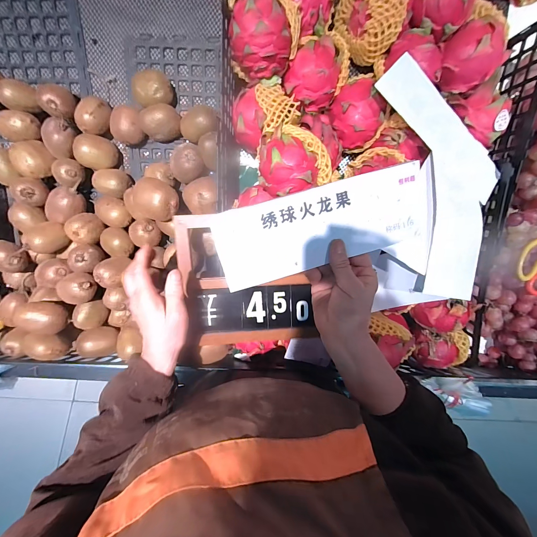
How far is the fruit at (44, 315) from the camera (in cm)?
45.7
